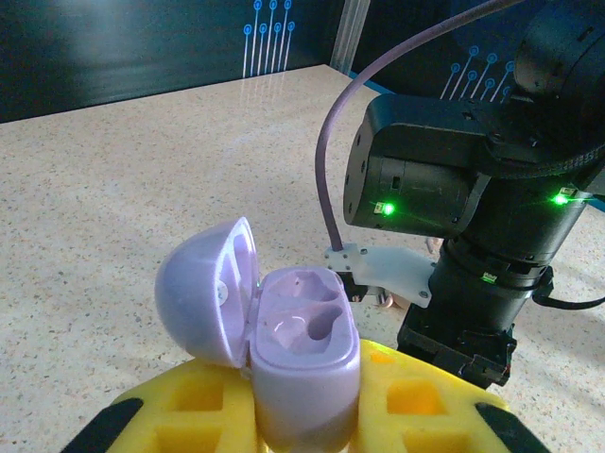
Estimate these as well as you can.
Question: Please tell me the depth of the spot at x=386, y=384 as seen from the camera. Use centimetres. Leave out the unit.
Answer: 6.7

Question: How far is the spot at x=383, y=279 from the spot at x=106, y=92 (centimetres)? Leave out the unit.
Answer: 49.2

Question: Is it the case that the spot at x=539, y=270 is closer to the camera than the spot at x=23, y=55? (yes/no)
Answer: Yes

